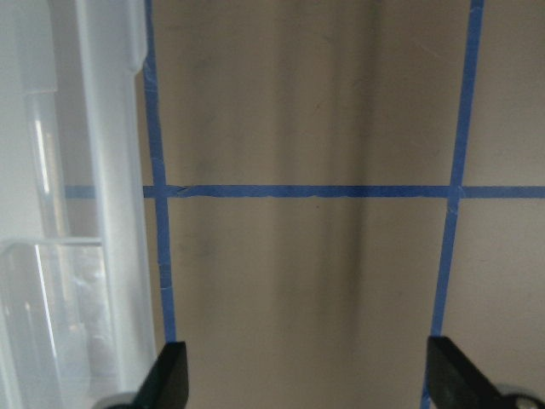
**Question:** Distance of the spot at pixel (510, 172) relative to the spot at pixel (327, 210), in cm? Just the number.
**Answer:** 15.0

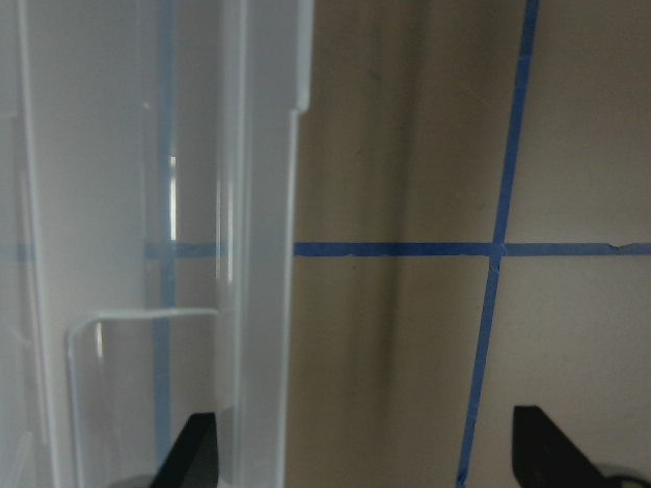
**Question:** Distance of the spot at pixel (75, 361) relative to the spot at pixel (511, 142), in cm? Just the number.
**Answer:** 32.5

